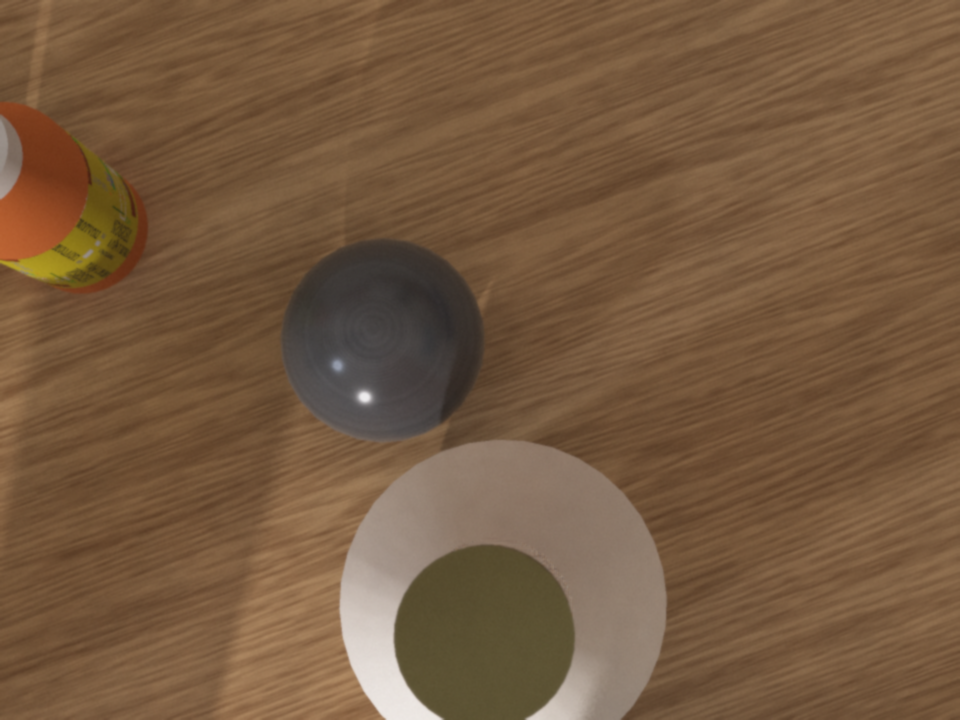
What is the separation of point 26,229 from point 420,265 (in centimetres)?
12.1

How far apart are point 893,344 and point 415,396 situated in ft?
0.56

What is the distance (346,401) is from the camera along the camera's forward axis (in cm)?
53.0

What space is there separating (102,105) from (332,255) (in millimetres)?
118

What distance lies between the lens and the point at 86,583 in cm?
58.5

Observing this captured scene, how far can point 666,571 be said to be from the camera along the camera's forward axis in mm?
577

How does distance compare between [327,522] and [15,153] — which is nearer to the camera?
[15,153]

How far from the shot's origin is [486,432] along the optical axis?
1.916ft

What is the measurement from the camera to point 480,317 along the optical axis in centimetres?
54.8

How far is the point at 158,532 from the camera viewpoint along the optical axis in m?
0.58

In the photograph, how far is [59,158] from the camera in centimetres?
49.9

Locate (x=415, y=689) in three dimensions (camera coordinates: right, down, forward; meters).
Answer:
(-0.011, 0.054, 0.279)

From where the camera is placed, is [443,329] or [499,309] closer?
[443,329]

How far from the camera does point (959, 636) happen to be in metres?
0.57

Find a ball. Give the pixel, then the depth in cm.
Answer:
[382,340], 52.2 cm

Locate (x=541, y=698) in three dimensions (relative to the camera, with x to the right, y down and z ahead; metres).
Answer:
(0.010, 0.056, 0.278)

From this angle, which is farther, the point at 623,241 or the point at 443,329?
the point at 623,241

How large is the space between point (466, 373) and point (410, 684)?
265 millimetres
